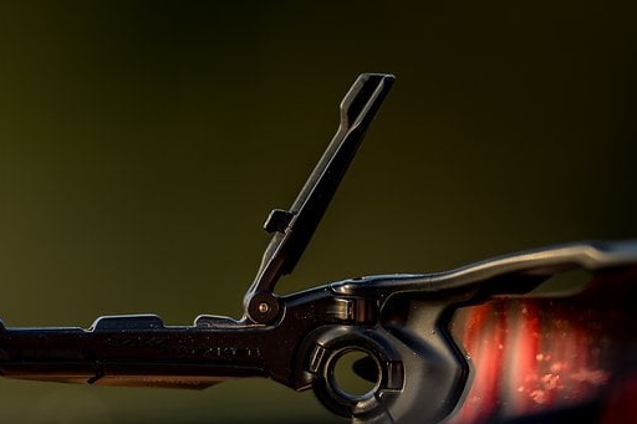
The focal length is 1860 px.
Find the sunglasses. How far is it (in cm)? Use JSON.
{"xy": [433, 381], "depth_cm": 24.4}
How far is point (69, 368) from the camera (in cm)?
24.0
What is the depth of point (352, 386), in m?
0.243
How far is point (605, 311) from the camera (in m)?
0.250
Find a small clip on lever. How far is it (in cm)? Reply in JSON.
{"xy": [311, 198], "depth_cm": 24.6}
